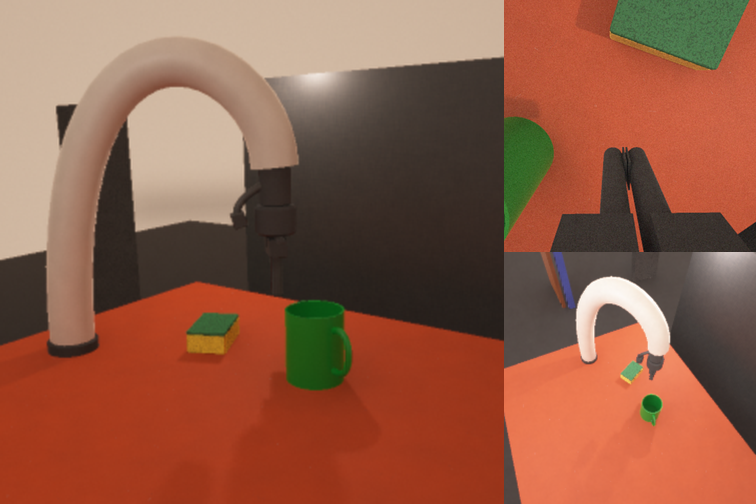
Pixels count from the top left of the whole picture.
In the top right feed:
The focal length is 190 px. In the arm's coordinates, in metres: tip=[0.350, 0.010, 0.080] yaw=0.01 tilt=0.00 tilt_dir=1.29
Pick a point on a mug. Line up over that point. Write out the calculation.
Mug: at (505, 169)
Spot straight below the gripper: (617, 121)
Gap right in the image ≈ -0.090 m
Gap up in the image ≈ -0.013 m
Image right, in the arm's axes = (cos(yaw), sin(yaw)) = (cos(0.01), sin(0.01)) = (1.000, 0.010)
Image up, in the arm's axes = (-sin(yaw), cos(yaw)) = (-0.010, 1.000)
Move = gap right × image right + gap up × image up = -0.090 × (1.000, 0.010) + (-0.013) × (-0.010, 1.000) = (-0.090, -0.014) m
Target = tip + move = (0.350, 0.010) + (-0.090, -0.014) = (0.260, -0.004) m
Distance to move = √((-0.090)² + (-0.014)²) = 0.091 m
Lined up before moving (within 0.02 m)? 0.091 ≥ 0.02, so no
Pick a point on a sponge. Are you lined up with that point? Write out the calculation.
Sponge: at (678, 29)
Spot straight below the gripper: (617, 121)
Gap right in the image ≈ 0.051 m
Gap up in the image ≈ 0.095 m
Image right, in the arm's axes = (cos(yaw), sin(yaw)) = (cos(0.01), sin(0.01)) = (1.000, 0.010)
Image up, in the arm's axes = (-sin(yaw), cos(yaw)) = (-0.010, 1.000)
Move = gap right × image right + gap up × image up = 0.051 × (1.000, 0.010) + 0.095 × (-0.010, 1.000) = (0.050, 0.096) m
Target = tip + move = (0.350, 0.010) + (0.050, 0.096) = (0.400, 0.106) m
Distance to move = √(0.050² + 0.096²) = 0.108 m
Lined up (within 0.02 m)? 0.108 ≥ 0.02, so no
